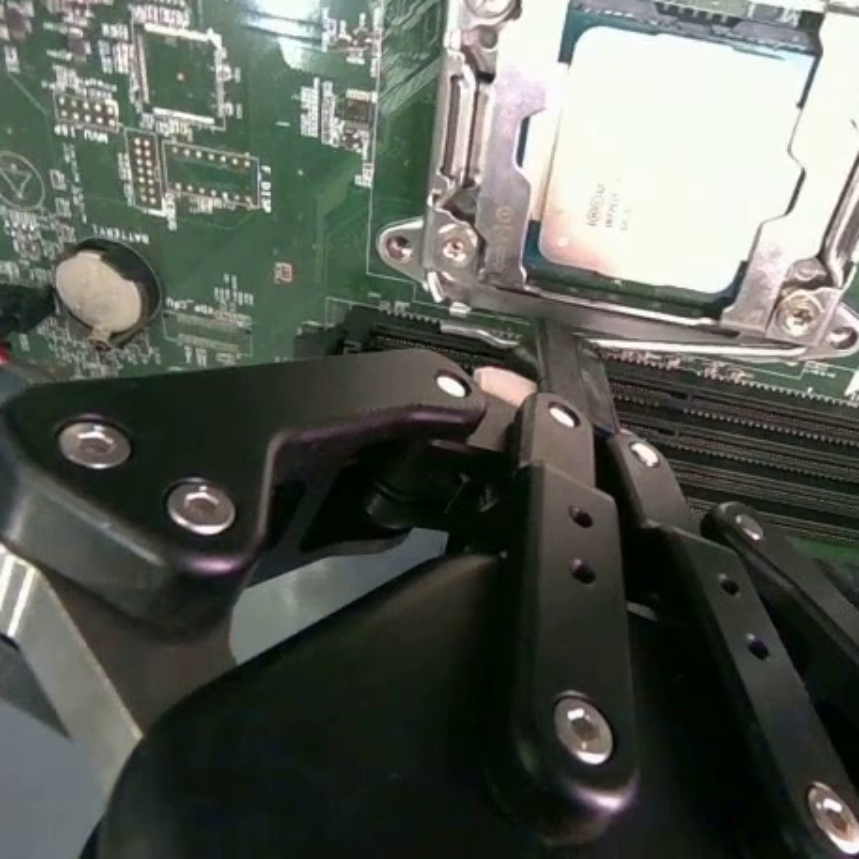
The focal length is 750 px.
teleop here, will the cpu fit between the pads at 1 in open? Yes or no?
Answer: No
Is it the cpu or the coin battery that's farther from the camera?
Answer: The coin battery
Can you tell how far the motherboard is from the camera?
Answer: 6.0 in
